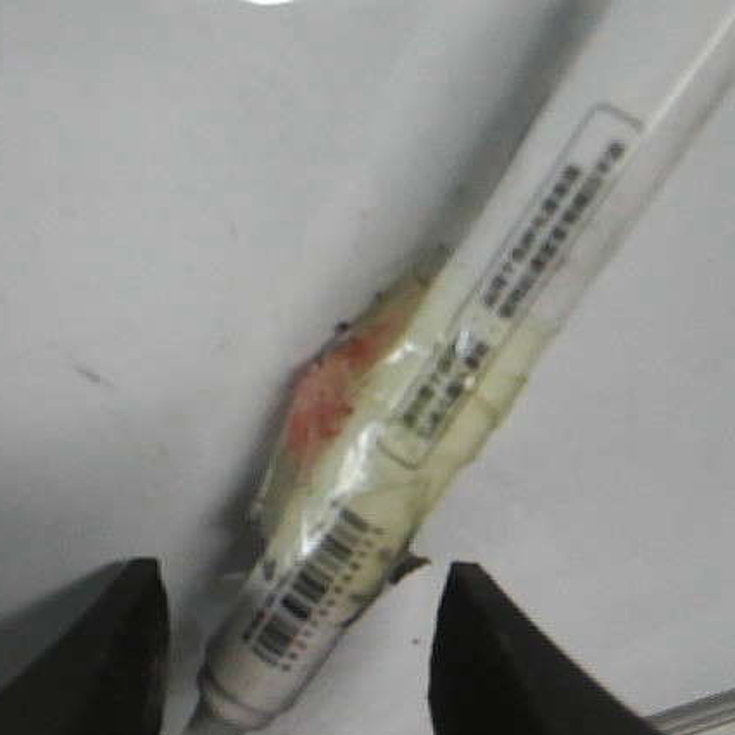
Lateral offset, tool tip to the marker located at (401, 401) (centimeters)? 1.1 centimeters to the right
